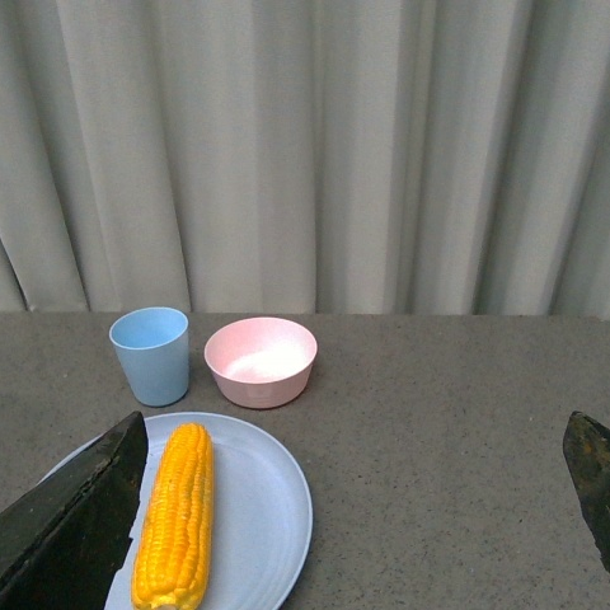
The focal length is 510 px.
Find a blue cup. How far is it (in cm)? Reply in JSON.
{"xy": [149, 353], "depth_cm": 48.1}
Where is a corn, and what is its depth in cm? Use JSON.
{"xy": [173, 515], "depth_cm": 35.0}
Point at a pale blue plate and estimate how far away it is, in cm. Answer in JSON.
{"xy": [264, 510], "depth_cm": 40.5}
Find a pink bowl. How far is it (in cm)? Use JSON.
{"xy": [262, 362], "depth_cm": 58.6}
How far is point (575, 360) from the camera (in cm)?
59.8
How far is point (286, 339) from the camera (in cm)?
58.7
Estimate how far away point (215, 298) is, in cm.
69.6
